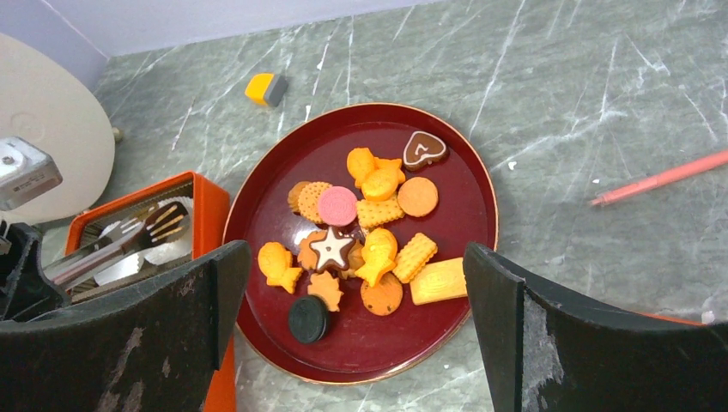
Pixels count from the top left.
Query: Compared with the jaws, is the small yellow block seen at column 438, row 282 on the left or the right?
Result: Right
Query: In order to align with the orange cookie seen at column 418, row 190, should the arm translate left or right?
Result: Right
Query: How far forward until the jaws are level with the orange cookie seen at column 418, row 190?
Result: About 17.6 cm
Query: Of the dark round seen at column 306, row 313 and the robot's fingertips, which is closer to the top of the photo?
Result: The robot's fingertips
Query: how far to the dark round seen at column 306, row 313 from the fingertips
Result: About 23.5 cm
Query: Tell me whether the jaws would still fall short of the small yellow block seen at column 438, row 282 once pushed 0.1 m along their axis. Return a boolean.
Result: False
